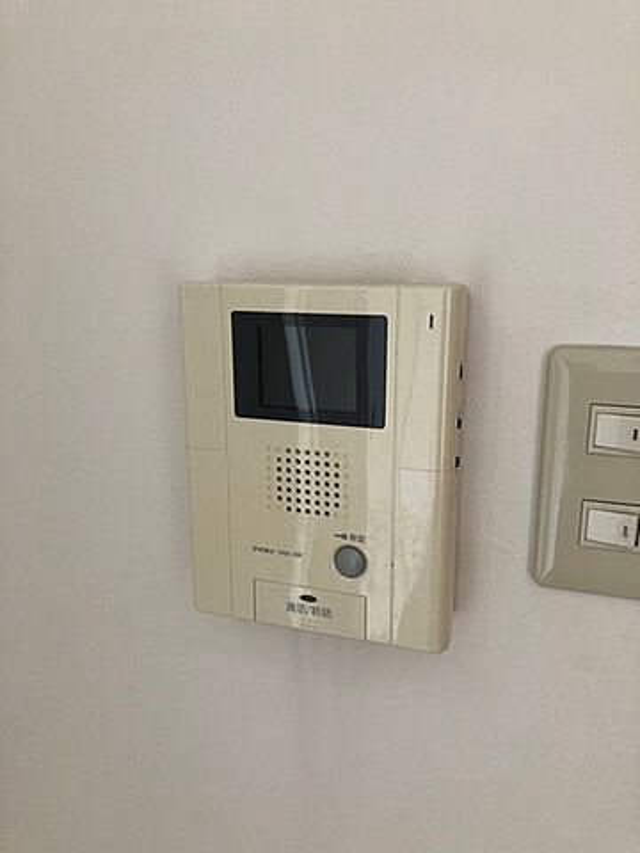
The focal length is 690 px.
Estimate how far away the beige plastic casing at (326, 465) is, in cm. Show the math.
Opposite edges: (328, 283), (328, 636)
Actual size ≈ 18.0 cm
Size in the image = 636 − 283 = 353 px
Distance from the camera = focal length × actual size / size in the image = 690 × 18.0 / 353 = 35.2 cm
